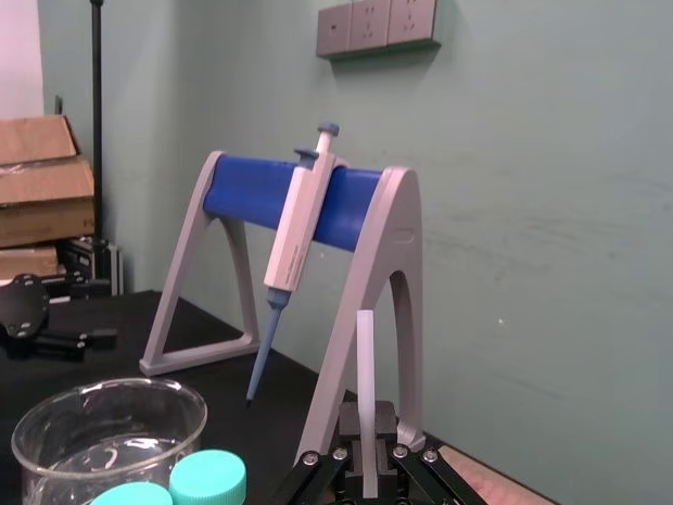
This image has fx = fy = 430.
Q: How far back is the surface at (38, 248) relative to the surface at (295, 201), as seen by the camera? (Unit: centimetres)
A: 129.7
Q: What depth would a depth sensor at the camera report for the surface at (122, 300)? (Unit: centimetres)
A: 76.0
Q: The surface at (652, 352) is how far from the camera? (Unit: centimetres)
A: 53.2
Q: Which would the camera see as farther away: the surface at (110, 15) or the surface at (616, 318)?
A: surface at (110, 15)
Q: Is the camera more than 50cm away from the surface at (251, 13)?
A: yep
